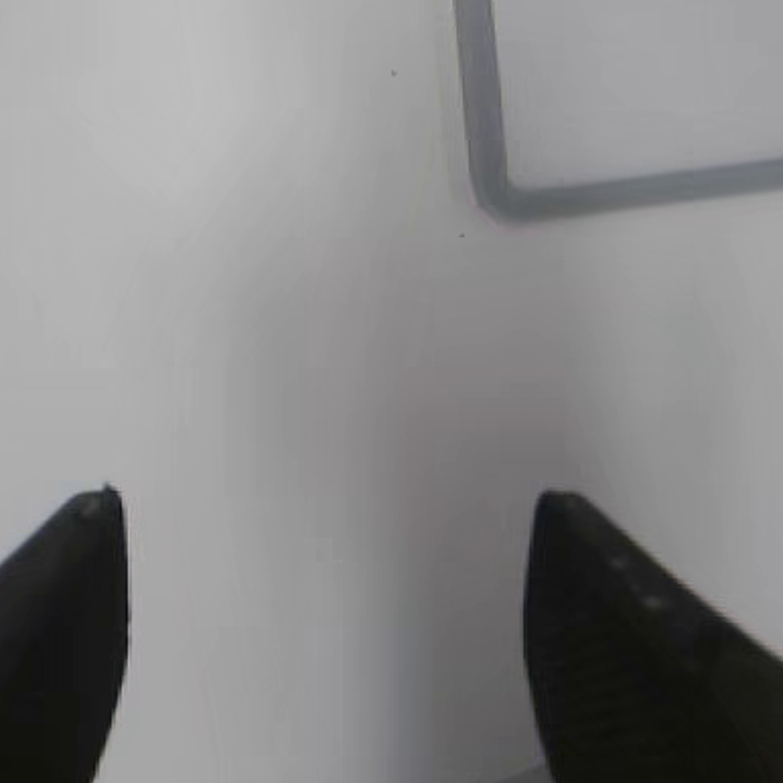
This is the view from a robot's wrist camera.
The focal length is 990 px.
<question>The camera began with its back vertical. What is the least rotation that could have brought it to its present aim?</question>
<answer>about 73°</answer>
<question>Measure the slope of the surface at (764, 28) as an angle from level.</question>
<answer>about 1°</answer>
